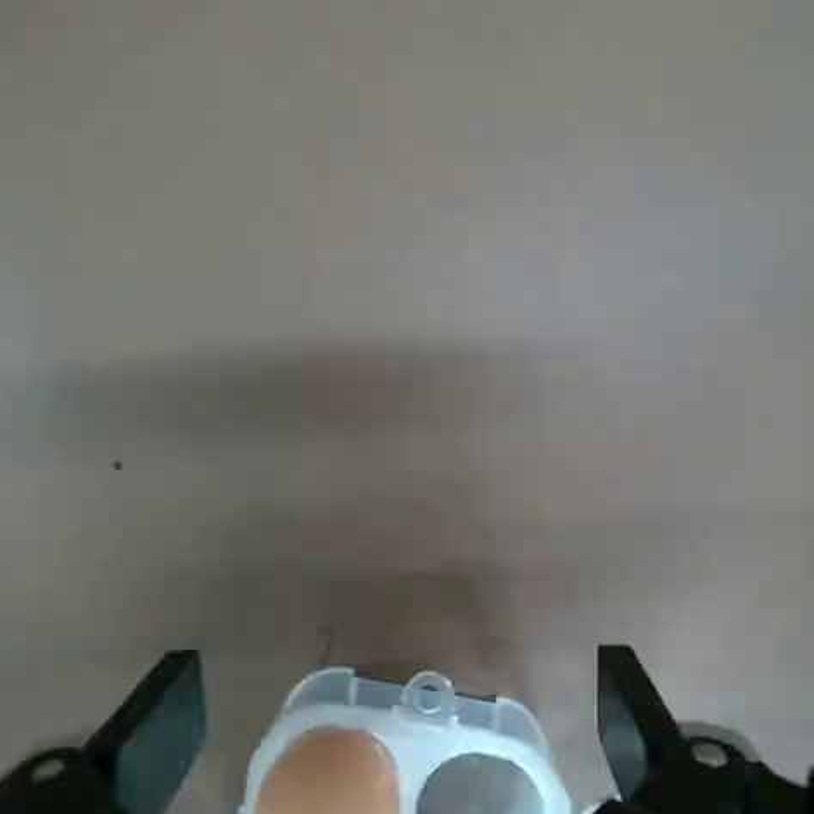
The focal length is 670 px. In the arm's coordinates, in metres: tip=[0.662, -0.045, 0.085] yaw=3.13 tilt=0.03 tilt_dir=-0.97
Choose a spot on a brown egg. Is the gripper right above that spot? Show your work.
Brown egg: at (334, 778)
Spot straight below the gripper: (422, 555)
Offset right in the image ≈ -0.023 m
Offset up in the image ≈ -0.052 m
Image right, in the arm's axes = (cos(yaw), sin(yaw)) = (cos(3.13), sin(3.13)) = (-1.000, 0.012)
Image up, in the arm's axes = (-sin(yaw), cos(yaw)) = (-0.012, -1.000)
Move = offset right × image right + offset up × image up = -0.023 × (-1.000, 0.012) + (-0.052) × (-0.012, -1.000) = (0.024, 0.052) m
Target = tip + move = (0.662, -0.045) + (0.024, 0.052) = (0.686, 0.007) m
Length of the move = √(0.024² + 0.052²) = 0.057 m
Lined up (within 0.02 m)? 0.057 ≥ 0.02, so no
